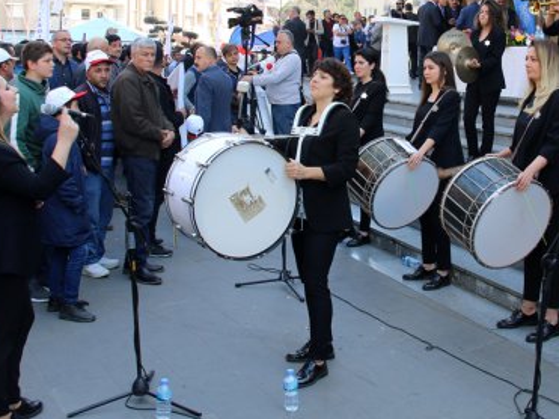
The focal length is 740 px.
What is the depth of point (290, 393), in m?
4.320
